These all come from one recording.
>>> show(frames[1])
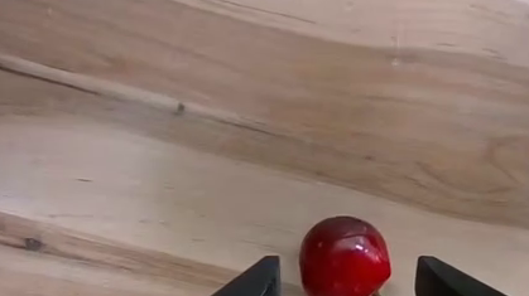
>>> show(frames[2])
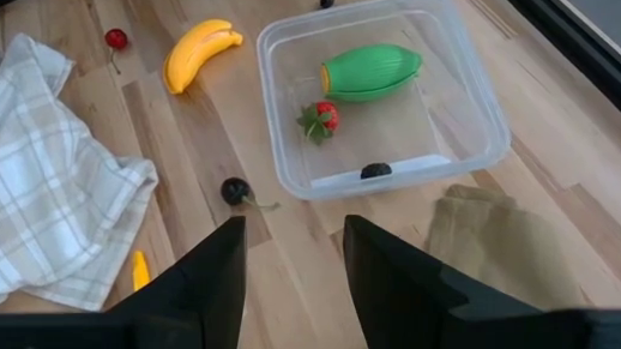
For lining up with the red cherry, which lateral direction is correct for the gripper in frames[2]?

left

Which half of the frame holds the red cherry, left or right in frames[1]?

right

